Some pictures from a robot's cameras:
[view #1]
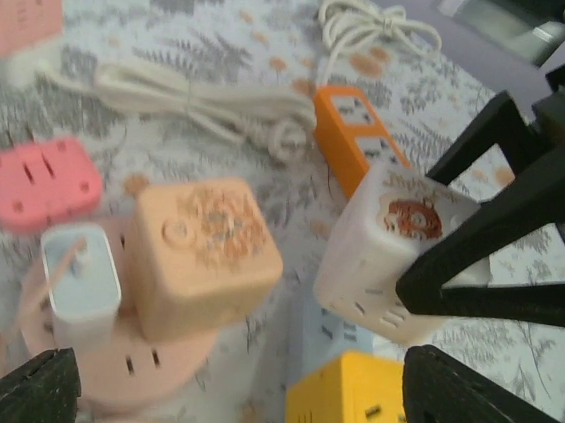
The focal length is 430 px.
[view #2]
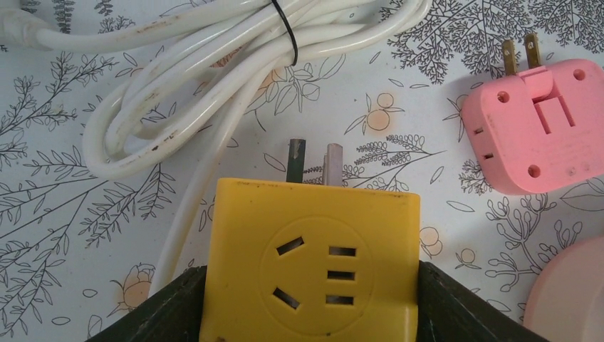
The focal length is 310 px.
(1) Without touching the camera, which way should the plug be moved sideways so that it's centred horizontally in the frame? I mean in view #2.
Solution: left
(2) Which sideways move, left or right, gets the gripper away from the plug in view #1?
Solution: right
